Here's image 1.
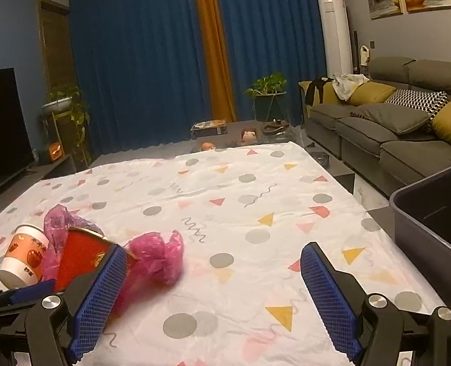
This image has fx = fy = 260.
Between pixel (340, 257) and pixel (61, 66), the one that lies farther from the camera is pixel (61, 66).
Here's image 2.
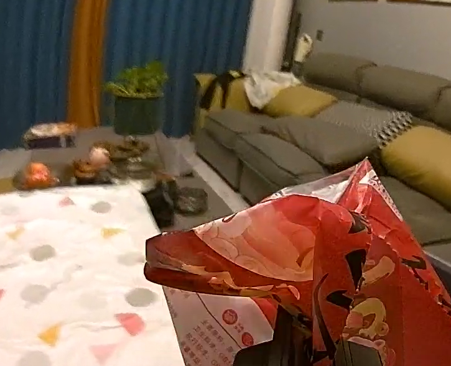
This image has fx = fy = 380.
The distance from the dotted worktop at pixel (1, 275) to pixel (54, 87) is 2.896 m.
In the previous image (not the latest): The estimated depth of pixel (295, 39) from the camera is 2.937 m.
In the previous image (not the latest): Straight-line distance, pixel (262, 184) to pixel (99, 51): 3.288 m.
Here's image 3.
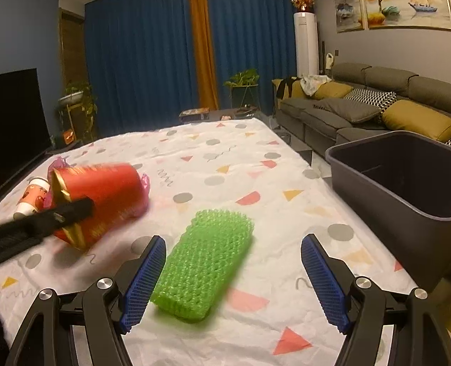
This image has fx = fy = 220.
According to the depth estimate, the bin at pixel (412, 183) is 0.315 m from the camera.
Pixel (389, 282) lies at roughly 0.145 m from the camera.
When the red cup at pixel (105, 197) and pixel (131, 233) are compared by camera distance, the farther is pixel (131, 233).
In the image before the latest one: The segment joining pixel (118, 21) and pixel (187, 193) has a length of 2.347 m.
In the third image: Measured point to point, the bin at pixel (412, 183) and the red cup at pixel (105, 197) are 0.489 m apart.
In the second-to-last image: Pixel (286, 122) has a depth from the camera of 2.053 m.
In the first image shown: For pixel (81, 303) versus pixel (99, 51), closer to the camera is pixel (81, 303).
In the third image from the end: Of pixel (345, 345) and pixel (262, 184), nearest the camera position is pixel (345, 345).
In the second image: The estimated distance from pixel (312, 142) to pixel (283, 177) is 0.286 m.
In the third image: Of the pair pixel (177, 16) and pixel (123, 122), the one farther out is pixel (123, 122).
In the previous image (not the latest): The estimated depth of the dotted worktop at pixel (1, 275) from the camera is 0.375 m.
